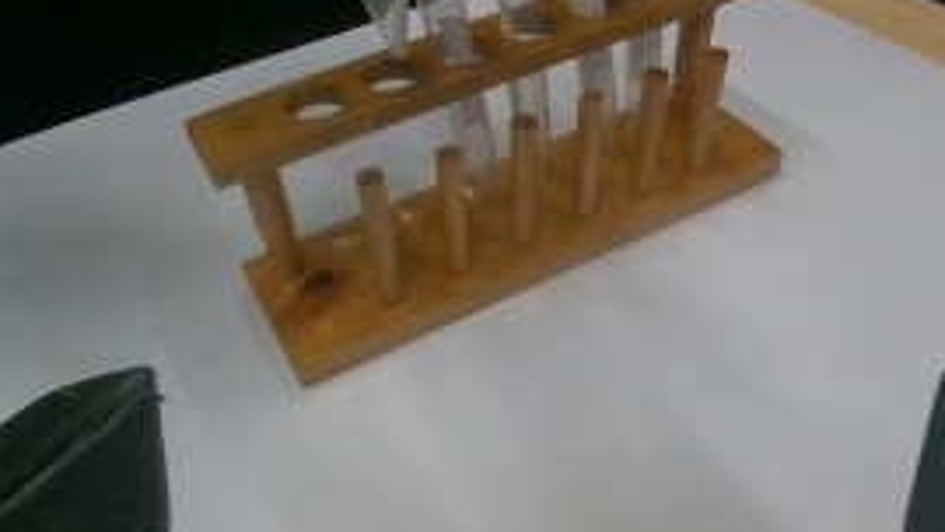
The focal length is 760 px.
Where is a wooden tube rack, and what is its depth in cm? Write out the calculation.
Location: (369, 281)
Edge pixels: (268, 244), (725, 57)
Apparent size = sqrt((725 - 268)^2 + (244 - 57)^2) = 494 px
True size ≈ 19.5 cm
Distance = focal length * true size / apparent size = 760 * 19.5 / 494 = 30.0 cm
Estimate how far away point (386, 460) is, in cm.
27.0
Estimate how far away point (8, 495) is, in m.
0.061
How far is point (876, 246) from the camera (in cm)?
32.1
